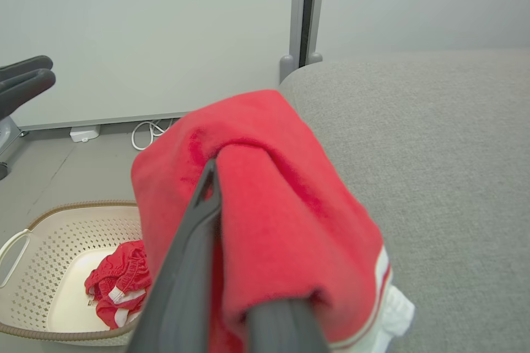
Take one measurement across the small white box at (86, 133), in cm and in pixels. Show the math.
Real span ~ 9.8 cm
Opposite edges: (70, 135), (98, 133)
Span in the image = sqrt((98 - 70)**2 + (135 - 133)**2) = 28 px
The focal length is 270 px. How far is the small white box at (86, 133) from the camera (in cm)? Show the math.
Depth = focal length * real span / span in the image = 270 * 9.8 / 28 = 94.5 cm
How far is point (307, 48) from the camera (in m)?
0.76
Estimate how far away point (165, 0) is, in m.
0.67
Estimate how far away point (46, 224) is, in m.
0.53
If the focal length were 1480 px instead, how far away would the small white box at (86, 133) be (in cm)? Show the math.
Depth = focal length * real span / span in the image = 1480 * 9.8 / 28 = 518.0 cm
